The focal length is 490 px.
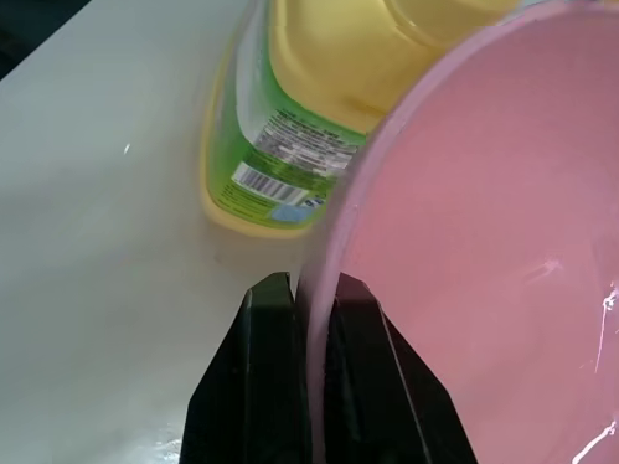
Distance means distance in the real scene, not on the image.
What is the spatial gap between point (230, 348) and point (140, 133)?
21.9cm

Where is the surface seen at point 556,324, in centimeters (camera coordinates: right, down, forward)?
(7.3, 2.8, 14.8)

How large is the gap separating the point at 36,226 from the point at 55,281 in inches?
1.13

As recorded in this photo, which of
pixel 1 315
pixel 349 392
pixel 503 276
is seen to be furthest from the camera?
pixel 1 315

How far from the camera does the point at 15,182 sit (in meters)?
0.23

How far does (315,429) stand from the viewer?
0.238 feet

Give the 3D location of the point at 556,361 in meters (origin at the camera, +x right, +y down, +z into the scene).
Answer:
(0.074, 0.039, 0.149)

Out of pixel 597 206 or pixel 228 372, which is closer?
pixel 228 372

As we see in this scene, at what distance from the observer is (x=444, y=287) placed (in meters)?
0.13

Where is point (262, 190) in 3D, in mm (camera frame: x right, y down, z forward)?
(-19, -17, 198)

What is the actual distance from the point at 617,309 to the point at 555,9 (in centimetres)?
10.6

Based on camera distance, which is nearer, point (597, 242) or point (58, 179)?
point (597, 242)

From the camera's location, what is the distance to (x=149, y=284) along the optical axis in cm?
24.3

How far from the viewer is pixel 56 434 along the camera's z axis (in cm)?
21.2

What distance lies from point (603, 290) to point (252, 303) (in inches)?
5.00

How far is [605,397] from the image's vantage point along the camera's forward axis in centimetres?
15.4

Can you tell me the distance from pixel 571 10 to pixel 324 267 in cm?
6.4

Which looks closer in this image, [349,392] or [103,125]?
[349,392]

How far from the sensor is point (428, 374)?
0.224ft

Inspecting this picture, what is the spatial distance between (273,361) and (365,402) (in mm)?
13

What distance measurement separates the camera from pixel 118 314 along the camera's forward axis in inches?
9.26

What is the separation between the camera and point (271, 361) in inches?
2.55

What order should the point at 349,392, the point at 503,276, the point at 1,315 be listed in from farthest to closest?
the point at 1,315 → the point at 503,276 → the point at 349,392
